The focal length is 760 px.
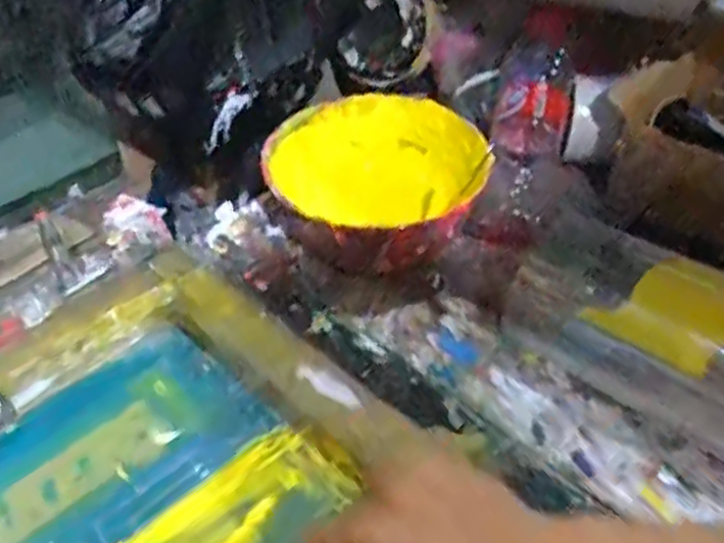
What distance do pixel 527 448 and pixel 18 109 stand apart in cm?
61.6

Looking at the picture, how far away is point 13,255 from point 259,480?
30.9 centimetres

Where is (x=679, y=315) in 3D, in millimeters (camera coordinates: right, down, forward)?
(227, 32, 540)

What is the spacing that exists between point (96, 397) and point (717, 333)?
433 mm

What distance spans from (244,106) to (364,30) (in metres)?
0.194

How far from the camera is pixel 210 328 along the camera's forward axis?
528mm

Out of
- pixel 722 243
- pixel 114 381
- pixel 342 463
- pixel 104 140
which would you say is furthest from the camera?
pixel 104 140

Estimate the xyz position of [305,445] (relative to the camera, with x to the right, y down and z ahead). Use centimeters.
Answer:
(-3.5, 11.0, 47.6)

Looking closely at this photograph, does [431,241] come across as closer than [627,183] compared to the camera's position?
Yes

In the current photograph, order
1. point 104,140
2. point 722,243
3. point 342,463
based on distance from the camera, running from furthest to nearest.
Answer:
point 104,140, point 722,243, point 342,463

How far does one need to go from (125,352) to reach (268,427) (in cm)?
12.6

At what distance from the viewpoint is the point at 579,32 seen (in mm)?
720

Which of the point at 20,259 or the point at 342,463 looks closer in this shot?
the point at 342,463

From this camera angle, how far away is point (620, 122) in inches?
24.65

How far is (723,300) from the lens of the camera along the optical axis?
51.3 cm

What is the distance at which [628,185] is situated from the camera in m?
0.637

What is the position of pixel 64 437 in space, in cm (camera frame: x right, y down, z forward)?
(-19.3, 10.8, 49.2)

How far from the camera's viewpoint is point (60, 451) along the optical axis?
48.2 cm

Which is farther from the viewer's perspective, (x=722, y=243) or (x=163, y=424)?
(x=722, y=243)

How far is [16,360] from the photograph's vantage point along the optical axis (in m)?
0.498

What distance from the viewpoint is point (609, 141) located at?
65.7 cm

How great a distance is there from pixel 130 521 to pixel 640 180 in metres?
0.465

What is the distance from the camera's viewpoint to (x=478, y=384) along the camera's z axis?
0.524m
